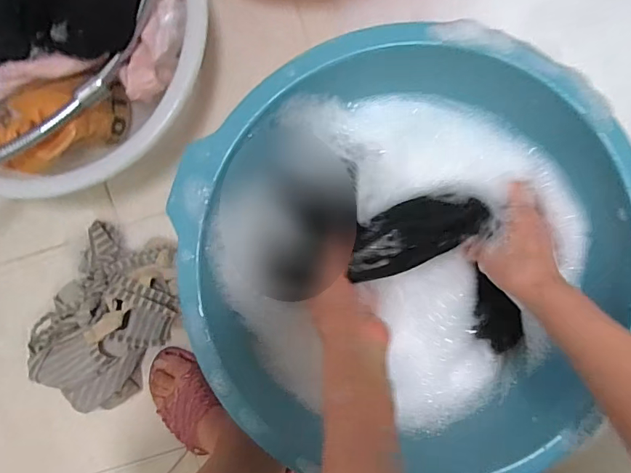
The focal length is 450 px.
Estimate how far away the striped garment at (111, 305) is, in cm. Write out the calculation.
Endpoints: (166, 238), (72, 408)
Physical span ≈ 23.6 cm
Apparent span = sqrt((166 - 72)^2 + (408 - 238)^2) = 194 px
Depth = focal length * physical span / apparent span = 450 * 23.6 / 194 = 54.7 cm
